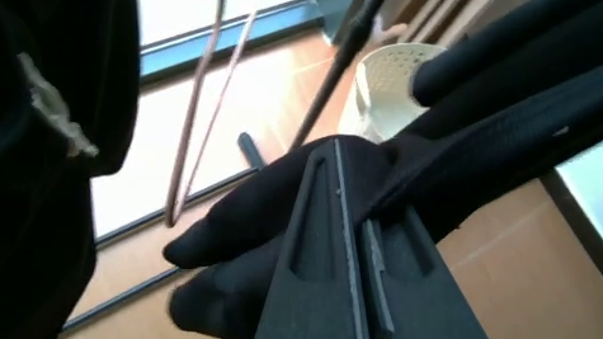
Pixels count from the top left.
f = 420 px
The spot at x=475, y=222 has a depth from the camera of 1.28 m.
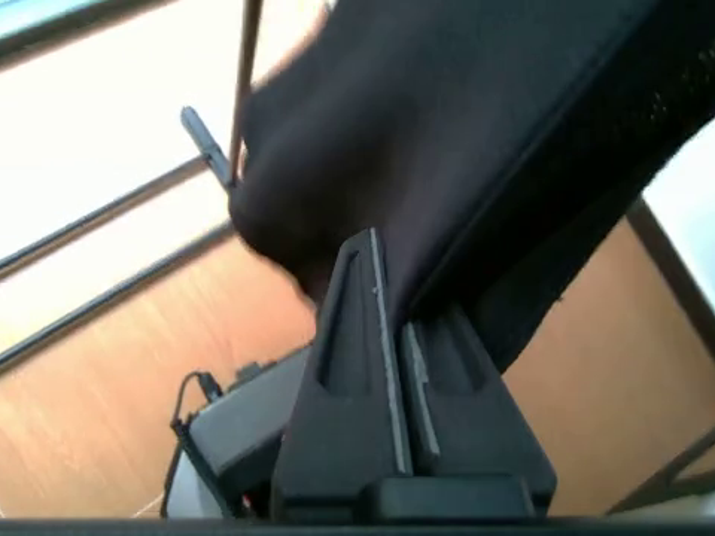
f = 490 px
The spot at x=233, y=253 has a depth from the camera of 1.06 m.
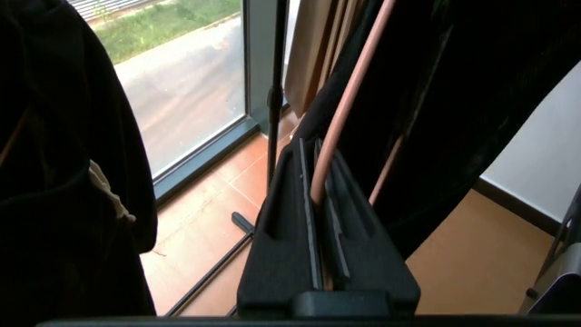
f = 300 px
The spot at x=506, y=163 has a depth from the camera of 1.22 m.
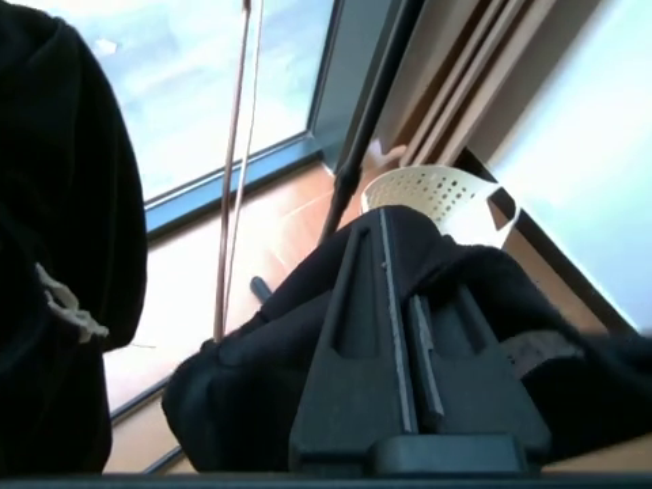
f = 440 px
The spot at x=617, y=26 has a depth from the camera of 0.98 m.
